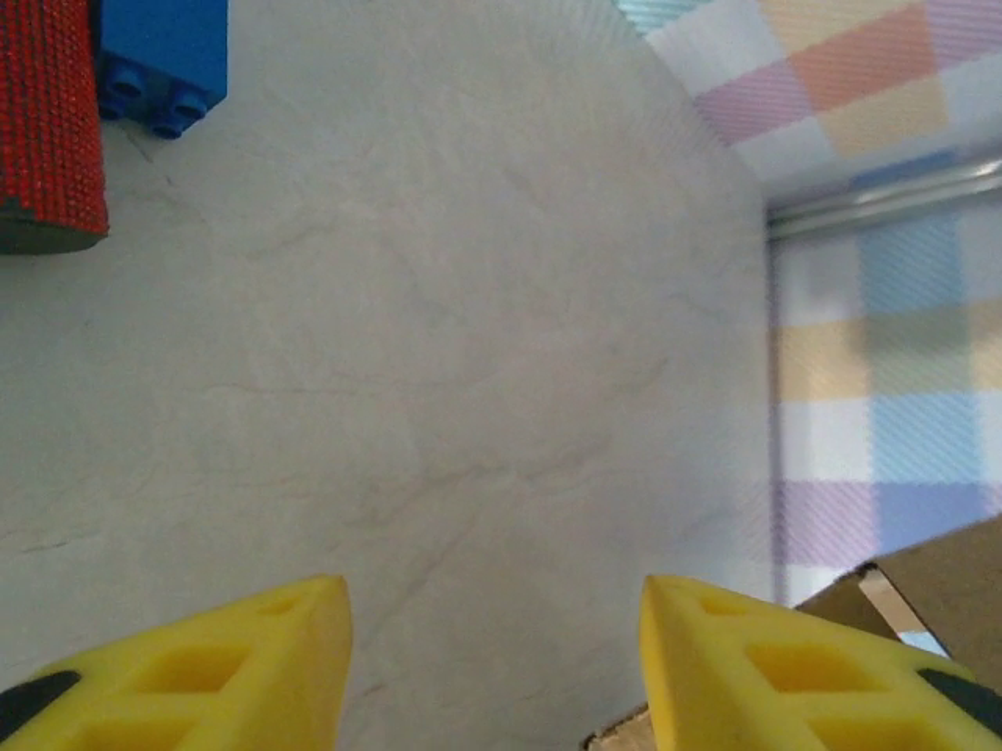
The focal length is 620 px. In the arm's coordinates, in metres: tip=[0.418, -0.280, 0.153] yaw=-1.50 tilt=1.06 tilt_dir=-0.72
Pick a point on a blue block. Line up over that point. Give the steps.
Blue block: pixel (162, 47)
Going straight down, the gripper lands at: (135, 563)
Offset right in the image ≈ -0.022 m, ignoring height (the point only appears right of the landing spot because of the viewpoint)
Offset up in the image ≈ 0.133 m
Image right, in the arm's axes = (cos(yaw), sin(yaw)) = (cos(-1.50), sin(-1.50)) = (0.071, -0.997)
Image up, in the arm's axes = (-sin(yaw), cos(yaw)) = (0.997, 0.071)
Move = offset right × image right + offset up × image up = -0.022 × (0.071, -0.997) + 0.133 × (0.997, 0.071) = (0.131, 0.031) m
New position = tip + move = (0.418, -0.280) + (0.131, 0.031) = (0.549, -0.249) m
Length of the move = √(0.131² + 0.031²) = 0.135 m
Already lined up (within 0.02 m)? 0.135 ≥ 0.02, so no
